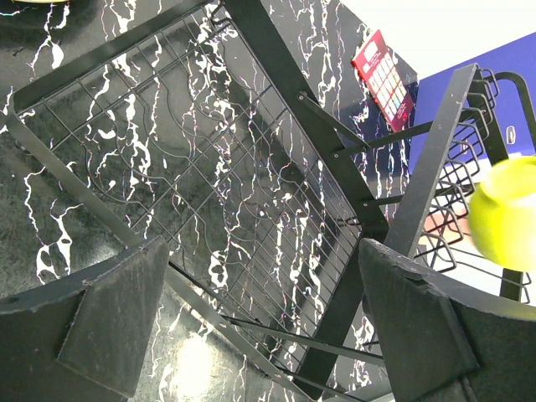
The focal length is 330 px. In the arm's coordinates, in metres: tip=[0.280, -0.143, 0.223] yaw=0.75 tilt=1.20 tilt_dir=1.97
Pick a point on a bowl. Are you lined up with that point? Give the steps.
Bowl: at (501, 218)
Going straight down, the gripper lands at: (116, 255)
Offset right in the picture ~ 0.233 m
Offset up in the picture ~ 0.034 m
Picture right, in the arm's axes = (cos(yaw), sin(yaw)) = (cos(0.75), sin(0.75)) = (0.732, 0.682)
Picture up, in the arm's axes = (-sin(yaw), cos(yaw)) = (-0.682, 0.732)
Move = offset right * picture right + offset up * picture up = 0.233 * (0.732, 0.682) + 0.034 * (-0.682, 0.732) = (0.147, 0.184) m
New position = tip + move = (0.280, -0.143) + (0.147, 0.184) = (0.427, 0.041) m
Length of the move = sqrt(0.147**2 + 0.184**2) = 0.236 m
Lined up (within 0.02 m)? 0.236 >= 0.02, so no
